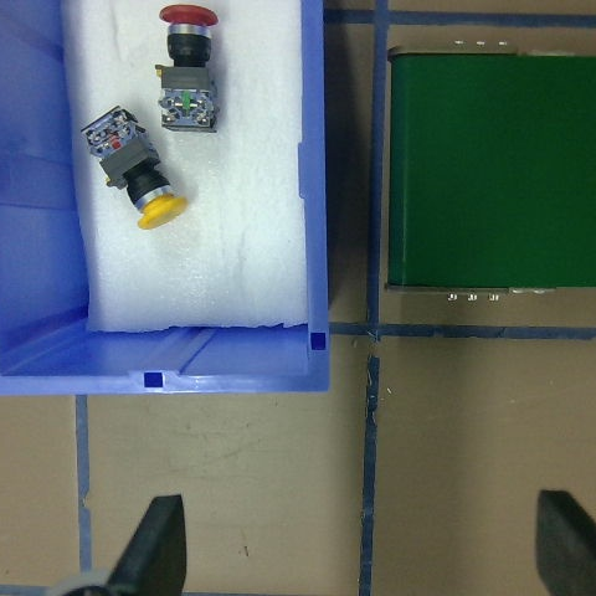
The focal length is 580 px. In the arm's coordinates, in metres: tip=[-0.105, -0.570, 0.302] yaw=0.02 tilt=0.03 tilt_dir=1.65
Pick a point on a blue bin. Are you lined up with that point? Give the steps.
Blue bin: pixel (36, 344)
Going straight down, the gripper lands at: (330, 338)
Offset right in the picture ≈ -0.192 m
Offset up in the picture ≈ 0.015 m
Picture right, in the arm's axes = (cos(yaw), sin(yaw)) = (cos(0.02), sin(0.02)) = (1.000, 0.020)
Picture up, in the arm's axes = (-sin(yaw), cos(yaw)) = (-0.020, 1.000)
Move = offset right * picture right + offset up * picture up = -0.192 * (1.000, 0.020) + 0.015 * (-0.020, 1.000) = (-0.192, 0.011) m
New position = tip + move = (-0.105, -0.570) + (-0.192, 0.011) = (-0.297, -0.559) m
Length of the move = sqrt((-0.192)^2 + 0.011^2) = 0.192 m
Lined up (within 0.02 m)? 0.192 >= 0.02, so no
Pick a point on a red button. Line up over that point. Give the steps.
Red button: pixel (204, 19)
Going straight down, the gripper lands at: (330, 338)
Offset right in the picture ≈ -0.081 m
Offset up in the picture ≈ 0.228 m
Picture right, in the arm's axes = (cos(yaw), sin(yaw)) = (cos(0.02), sin(0.02)) = (1.000, 0.020)
Picture up, in the arm's axes = (-sin(yaw), cos(yaw)) = (-0.020, 1.000)
Move = offset right * picture right + offset up * picture up = -0.081 * (1.000, 0.020) + 0.228 * (-0.020, 1.000) = (-0.086, 0.226) m
New position = tip + move = (-0.105, -0.570) + (-0.086, 0.226) = (-0.191, -0.344) m
Length of the move = sqrt((-0.086)^2 + 0.226^2) = 0.242 m
Already lined up (within 0.02 m)? 0.242 >= 0.02, so no
